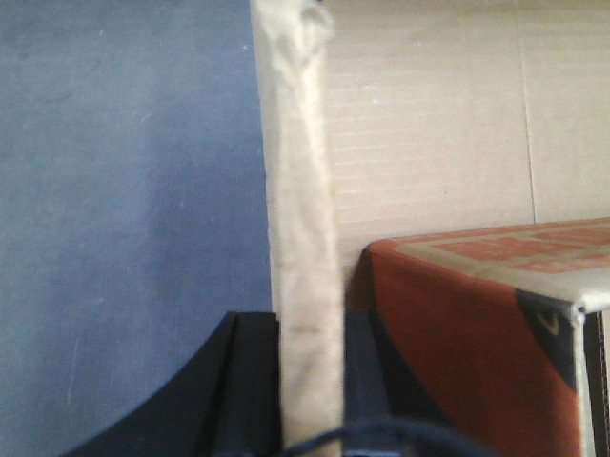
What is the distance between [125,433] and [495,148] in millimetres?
258

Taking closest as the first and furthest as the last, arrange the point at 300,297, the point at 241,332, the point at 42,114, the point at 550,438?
the point at 300,297 < the point at 241,332 < the point at 550,438 < the point at 42,114

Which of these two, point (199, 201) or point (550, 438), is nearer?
point (550, 438)

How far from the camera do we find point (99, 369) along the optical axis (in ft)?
1.487

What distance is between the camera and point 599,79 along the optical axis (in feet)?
0.938

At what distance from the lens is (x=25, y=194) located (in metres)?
0.519

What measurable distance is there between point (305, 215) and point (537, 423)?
0.346ft

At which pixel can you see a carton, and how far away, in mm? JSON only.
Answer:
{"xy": [476, 325], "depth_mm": 154}

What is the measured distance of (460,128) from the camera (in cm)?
27.0

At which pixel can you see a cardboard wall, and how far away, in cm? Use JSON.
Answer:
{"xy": [299, 189], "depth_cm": 7.5}

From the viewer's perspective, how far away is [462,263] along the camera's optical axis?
0.554 feet

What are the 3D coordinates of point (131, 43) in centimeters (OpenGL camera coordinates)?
(-20.9, 21.2, -61.0)

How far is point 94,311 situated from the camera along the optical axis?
472 millimetres

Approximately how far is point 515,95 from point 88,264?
423 millimetres

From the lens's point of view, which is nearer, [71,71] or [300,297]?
[300,297]

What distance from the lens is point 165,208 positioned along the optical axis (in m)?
0.526

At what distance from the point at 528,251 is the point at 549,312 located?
6.2 cm

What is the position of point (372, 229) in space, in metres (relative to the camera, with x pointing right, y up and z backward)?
(0.043, -0.012, -0.256)

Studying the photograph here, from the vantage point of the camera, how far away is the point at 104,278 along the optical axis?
1.598 ft
